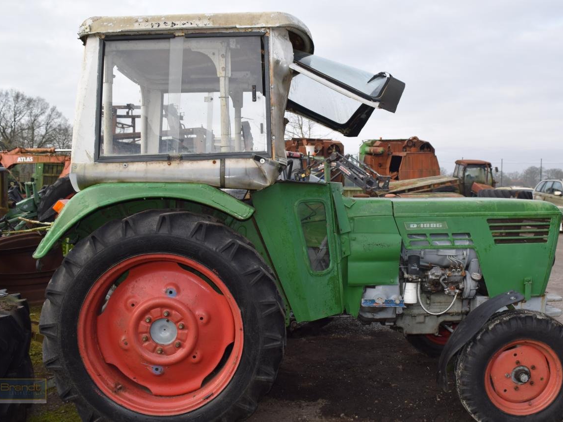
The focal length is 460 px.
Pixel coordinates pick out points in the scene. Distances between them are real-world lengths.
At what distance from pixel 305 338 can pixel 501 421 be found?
81.4 inches

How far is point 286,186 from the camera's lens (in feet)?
9.48

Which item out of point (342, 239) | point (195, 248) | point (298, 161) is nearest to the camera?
point (195, 248)

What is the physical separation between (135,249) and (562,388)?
104 inches

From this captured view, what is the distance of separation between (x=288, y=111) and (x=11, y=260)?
3953 millimetres

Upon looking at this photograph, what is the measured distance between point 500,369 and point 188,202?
7.03 feet

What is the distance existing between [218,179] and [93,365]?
1233 millimetres

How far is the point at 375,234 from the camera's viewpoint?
3.08 metres

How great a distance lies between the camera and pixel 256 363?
2.48 m

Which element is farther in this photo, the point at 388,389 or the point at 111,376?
the point at 388,389

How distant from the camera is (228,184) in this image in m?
2.59

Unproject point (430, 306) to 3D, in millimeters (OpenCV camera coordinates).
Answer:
(1040, 667, 3183)

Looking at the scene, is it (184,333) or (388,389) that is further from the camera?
(388,389)

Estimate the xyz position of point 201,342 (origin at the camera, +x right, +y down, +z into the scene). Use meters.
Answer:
(-0.45, 0.75, 2.63)

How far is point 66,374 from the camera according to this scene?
2.49 metres

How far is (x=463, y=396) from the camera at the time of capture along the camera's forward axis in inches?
108

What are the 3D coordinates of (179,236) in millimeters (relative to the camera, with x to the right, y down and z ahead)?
(-540, 133, 2452)

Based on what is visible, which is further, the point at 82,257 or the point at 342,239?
the point at 342,239

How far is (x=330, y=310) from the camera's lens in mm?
2940

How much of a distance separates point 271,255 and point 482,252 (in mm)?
1499

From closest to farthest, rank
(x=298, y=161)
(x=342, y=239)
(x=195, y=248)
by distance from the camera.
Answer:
(x=195, y=248)
(x=342, y=239)
(x=298, y=161)

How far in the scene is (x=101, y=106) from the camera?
105 inches

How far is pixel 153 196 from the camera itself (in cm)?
251
